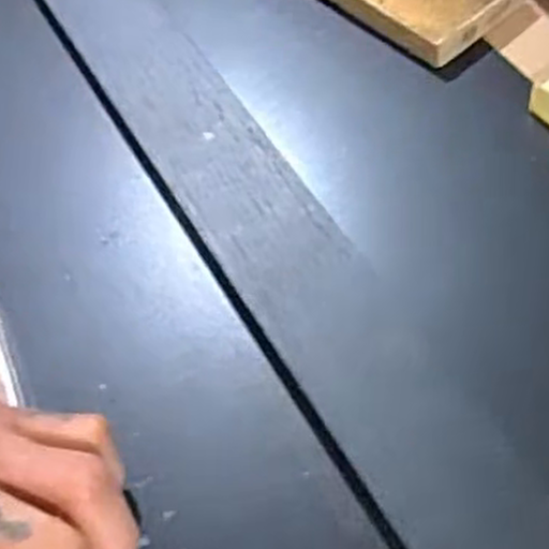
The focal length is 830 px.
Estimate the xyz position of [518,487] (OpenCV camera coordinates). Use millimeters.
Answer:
(87, 75, 290)

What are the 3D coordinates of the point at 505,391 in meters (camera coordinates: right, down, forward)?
(0.089, 0.045, 0.314)

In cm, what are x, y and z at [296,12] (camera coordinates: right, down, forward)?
(1.3, -14.4, 45.0)

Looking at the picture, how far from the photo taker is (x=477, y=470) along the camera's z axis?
29.5cm

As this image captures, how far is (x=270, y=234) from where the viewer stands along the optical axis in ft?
1.16

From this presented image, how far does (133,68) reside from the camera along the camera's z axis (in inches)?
16.67

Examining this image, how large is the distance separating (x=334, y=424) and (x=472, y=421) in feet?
0.17

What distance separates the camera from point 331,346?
1.061ft

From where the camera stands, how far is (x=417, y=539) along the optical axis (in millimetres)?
283

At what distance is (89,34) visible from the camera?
443 millimetres

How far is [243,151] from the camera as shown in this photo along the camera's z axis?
1.248ft

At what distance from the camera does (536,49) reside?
0.42 metres

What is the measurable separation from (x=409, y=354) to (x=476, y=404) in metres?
0.03

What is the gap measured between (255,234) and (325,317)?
1.99 inches

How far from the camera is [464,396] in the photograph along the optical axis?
0.31 m
